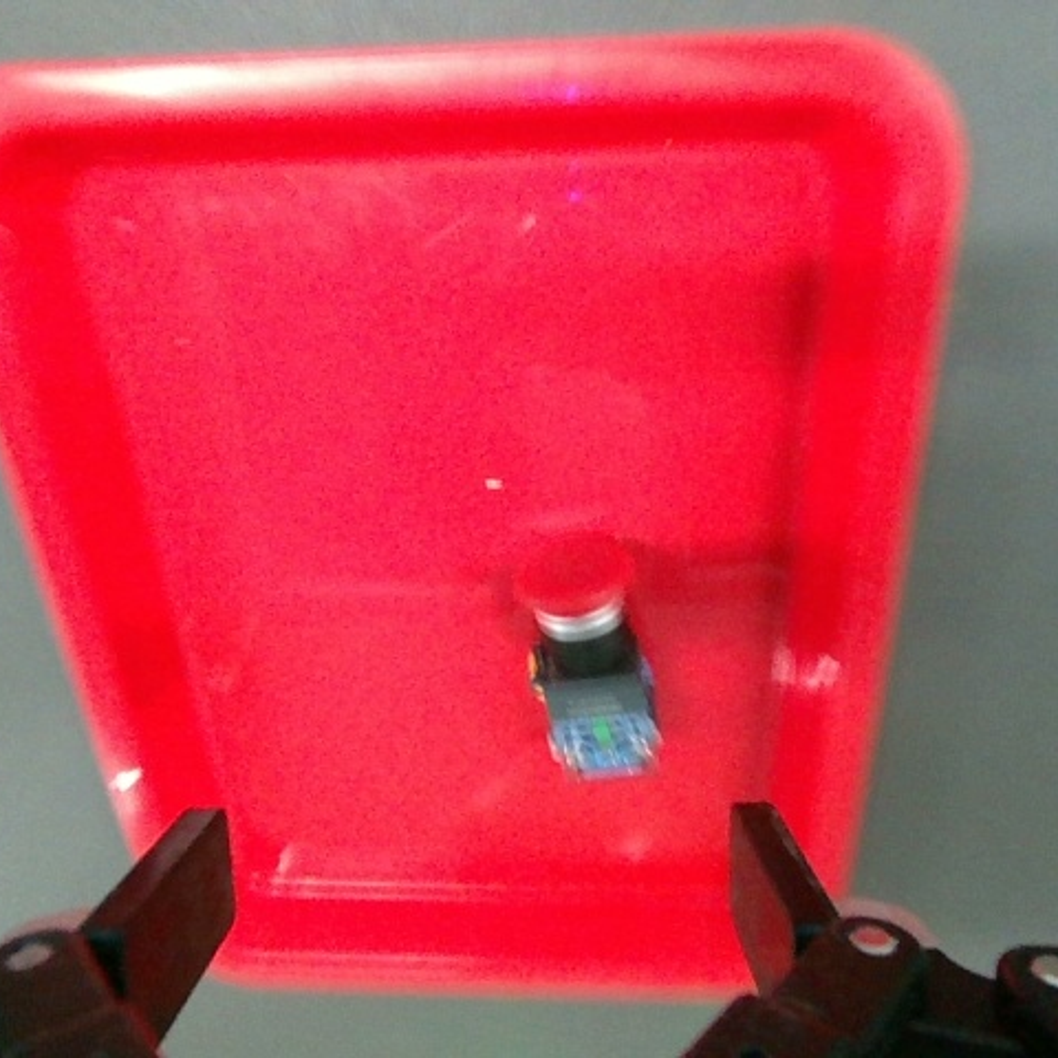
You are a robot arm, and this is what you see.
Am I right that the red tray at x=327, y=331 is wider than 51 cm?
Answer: no
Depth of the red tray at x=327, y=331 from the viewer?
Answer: about 0.261 m
